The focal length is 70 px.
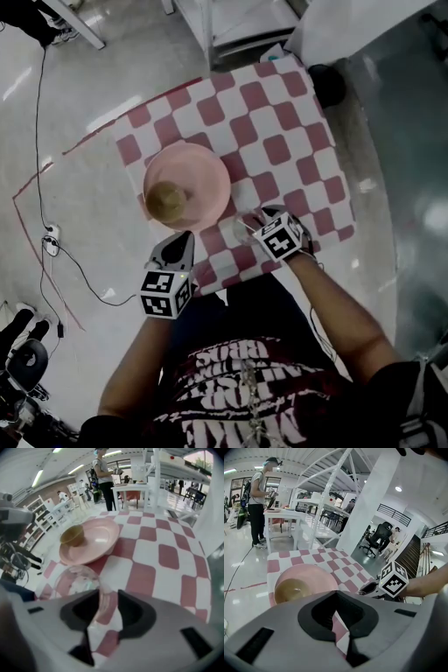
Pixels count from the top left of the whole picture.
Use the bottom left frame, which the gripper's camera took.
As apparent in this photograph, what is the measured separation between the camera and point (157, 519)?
0.838ft

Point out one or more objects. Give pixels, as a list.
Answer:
- clear glass bowl (73,581)

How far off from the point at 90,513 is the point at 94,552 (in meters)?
2.71

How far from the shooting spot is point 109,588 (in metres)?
0.15

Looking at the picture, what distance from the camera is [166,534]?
0.663ft

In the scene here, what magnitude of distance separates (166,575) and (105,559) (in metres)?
0.18

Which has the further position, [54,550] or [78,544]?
[54,550]

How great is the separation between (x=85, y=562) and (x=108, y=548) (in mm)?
71

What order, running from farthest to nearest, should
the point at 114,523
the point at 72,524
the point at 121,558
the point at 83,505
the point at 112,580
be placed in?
the point at 83,505 > the point at 72,524 > the point at 114,523 > the point at 121,558 > the point at 112,580

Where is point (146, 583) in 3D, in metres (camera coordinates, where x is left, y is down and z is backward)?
(-0.083, 0.056, -0.142)

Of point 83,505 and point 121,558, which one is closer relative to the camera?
point 121,558

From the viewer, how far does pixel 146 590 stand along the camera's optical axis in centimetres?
13.5

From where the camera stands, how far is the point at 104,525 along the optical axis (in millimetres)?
274

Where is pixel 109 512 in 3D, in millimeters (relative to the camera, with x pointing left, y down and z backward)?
(13, -312, -368)

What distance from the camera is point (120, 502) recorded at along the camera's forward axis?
221.8cm

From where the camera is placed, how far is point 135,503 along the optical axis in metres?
1.97

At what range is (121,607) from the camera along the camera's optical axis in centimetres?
8.4

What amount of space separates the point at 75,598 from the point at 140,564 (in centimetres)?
16.1
